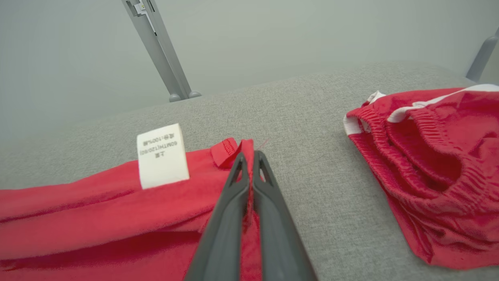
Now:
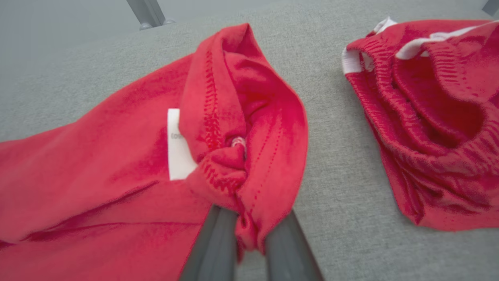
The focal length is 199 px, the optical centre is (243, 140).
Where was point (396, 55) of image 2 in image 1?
[388, 119]
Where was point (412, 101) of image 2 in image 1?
[407, 155]
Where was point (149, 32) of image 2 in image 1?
[183, 103]
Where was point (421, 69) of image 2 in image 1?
[410, 129]
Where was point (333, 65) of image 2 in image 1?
[338, 128]
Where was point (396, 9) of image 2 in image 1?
[385, 81]
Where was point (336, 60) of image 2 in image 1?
[339, 124]
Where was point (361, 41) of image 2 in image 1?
[357, 110]
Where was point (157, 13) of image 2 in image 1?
[185, 86]
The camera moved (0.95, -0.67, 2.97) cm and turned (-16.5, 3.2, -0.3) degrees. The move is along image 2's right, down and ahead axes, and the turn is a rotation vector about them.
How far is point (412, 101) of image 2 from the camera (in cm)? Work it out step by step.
In image 1: (407, 155)
Lens distortion: small
With the camera's turn undone = (407, 155) rotated by (16.5, -3.2, 0.3) degrees = (392, 98)
Parallax in x = 392 - 412 = -20 px
Pixels from centre = 392 - 243 = 149 px
Depth = (focal length * move right - pixels from centre * move ahead) / parallax = (199 * 0.95 - 149 * 2.97) / (-20) = (189.05 - 442.53) / (-20) = -253.48 / (-20) = 12.7 cm
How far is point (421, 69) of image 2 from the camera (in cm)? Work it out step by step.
In image 1: (410, 129)
Lens distortion: too large to triangulate
Depth by eye ≈ 12.5 cm
